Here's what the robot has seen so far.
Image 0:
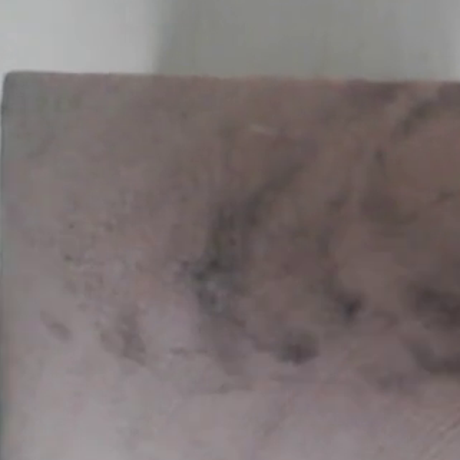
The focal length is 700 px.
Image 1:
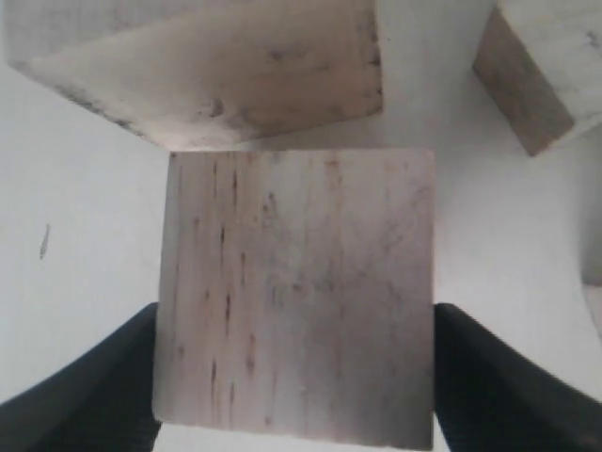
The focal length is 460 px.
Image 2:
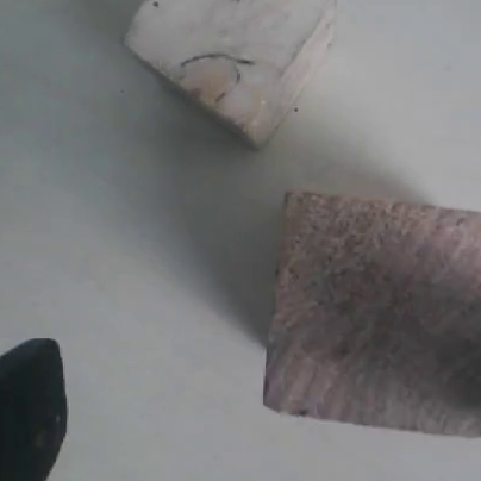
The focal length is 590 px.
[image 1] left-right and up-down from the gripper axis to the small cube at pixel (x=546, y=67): 0.06 m to the right; 0.07 m up.
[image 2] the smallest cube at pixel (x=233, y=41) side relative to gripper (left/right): Left.
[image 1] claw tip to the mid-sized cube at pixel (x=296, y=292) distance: 0.03 m.
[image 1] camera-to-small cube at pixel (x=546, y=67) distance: 0.11 m.
